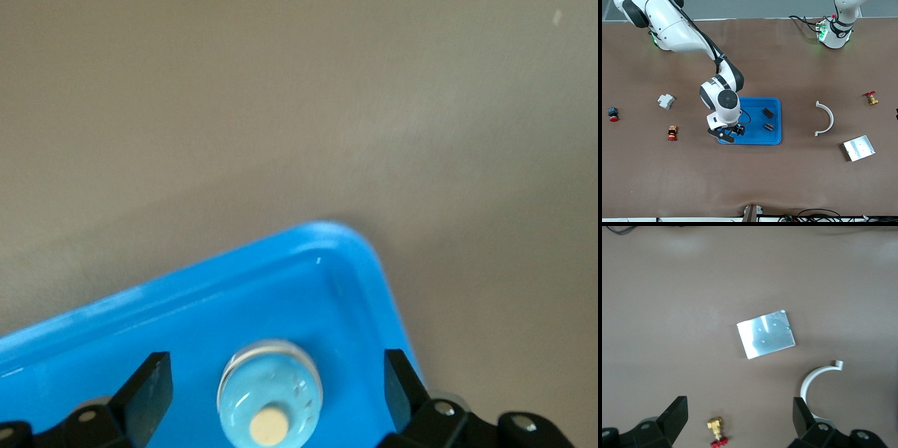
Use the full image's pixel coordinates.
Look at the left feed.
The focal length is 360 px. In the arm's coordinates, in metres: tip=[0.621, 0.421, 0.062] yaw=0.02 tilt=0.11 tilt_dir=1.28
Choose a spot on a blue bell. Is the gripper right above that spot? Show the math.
Blue bell: at (272, 385)
Where the gripper would land: (279, 318)
Offset right in the picture ≈ -0.004 m
Offset up in the picture ≈ -0.028 m
Picture right, in the arm's axes = (cos(yaw), sin(yaw)) = (cos(0.02), sin(0.02)) = (1.000, 0.020)
Picture up, in the arm's axes = (-sin(yaw), cos(yaw)) = (-0.020, 1.000)
Move = offset right · picture right + offset up · picture up = -0.004 · (1.000, 0.020) + (-0.028) · (-0.020, 1.000) = (-0.003, -0.028) m
New position = tip + move = (0.621, 0.421) + (-0.003, -0.028) = (0.618, 0.393) m
Distance to move = √((-0.003)² + (-0.028)²) = 0.028 m
Lined up (within 0.02 m)? 0.028 ≥ 0.02, so no
